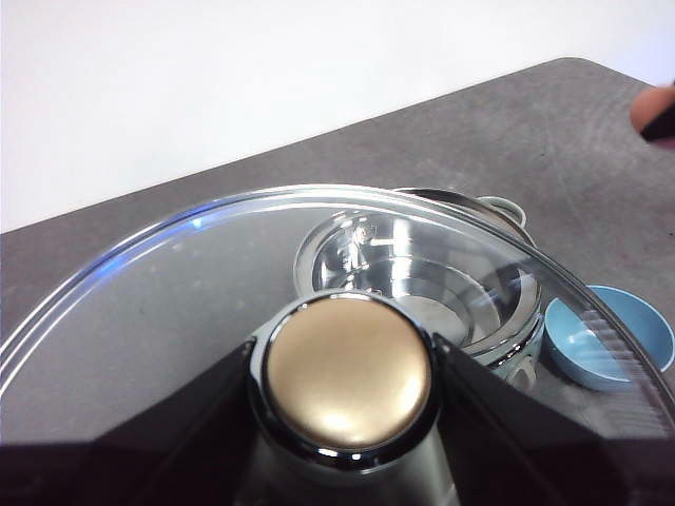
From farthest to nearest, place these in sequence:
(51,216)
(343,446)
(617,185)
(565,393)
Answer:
1. (51,216)
2. (617,185)
3. (565,393)
4. (343,446)

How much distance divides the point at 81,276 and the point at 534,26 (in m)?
1.10

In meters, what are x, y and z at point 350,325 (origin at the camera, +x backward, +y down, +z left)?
(-0.109, 0.016, -0.001)

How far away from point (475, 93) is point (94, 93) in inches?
28.27

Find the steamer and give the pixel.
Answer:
[443,274]

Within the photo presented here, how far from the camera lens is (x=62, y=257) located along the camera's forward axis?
722mm

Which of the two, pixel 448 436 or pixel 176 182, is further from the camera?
pixel 176 182

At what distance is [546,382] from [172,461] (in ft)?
1.61

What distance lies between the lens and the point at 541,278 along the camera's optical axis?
0.19 m

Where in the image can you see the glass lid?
[158,284]

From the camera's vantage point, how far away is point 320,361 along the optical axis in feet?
0.34

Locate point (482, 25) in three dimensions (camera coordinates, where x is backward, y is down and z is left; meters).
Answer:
(-0.960, -0.455, -0.273)

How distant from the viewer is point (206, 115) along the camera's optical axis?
0.82m

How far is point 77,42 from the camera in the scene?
0.67 meters

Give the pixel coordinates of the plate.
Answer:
[613,337]

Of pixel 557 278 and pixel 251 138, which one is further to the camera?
pixel 251 138

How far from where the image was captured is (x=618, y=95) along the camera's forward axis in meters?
0.95

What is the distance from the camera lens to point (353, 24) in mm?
836

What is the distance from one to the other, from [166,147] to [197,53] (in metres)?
0.17

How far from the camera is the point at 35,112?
27.24 inches
